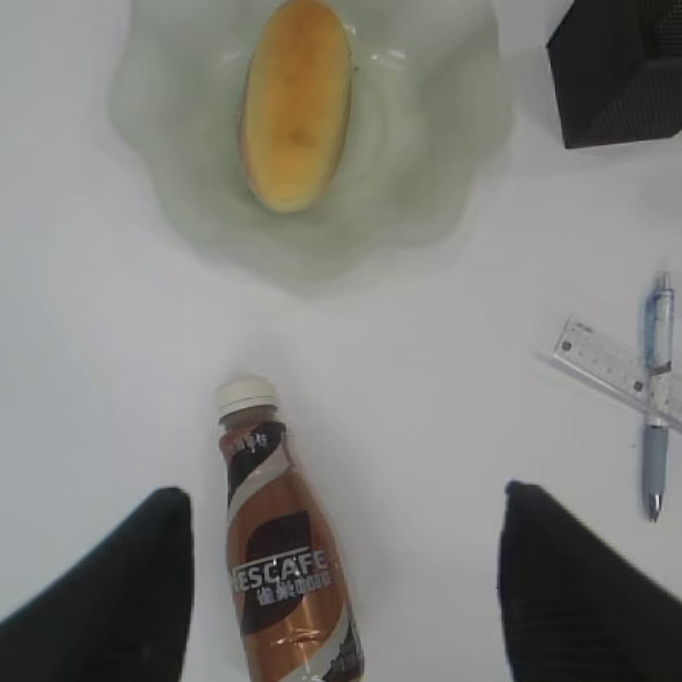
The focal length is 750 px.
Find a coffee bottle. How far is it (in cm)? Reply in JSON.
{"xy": [283, 589], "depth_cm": 36.7}
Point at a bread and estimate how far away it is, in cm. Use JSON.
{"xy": [295, 100], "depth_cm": 39.7}
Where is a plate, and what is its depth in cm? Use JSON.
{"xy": [454, 170], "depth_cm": 43.8}
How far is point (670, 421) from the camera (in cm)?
44.9
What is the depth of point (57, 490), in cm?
42.3
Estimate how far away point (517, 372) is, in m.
0.452
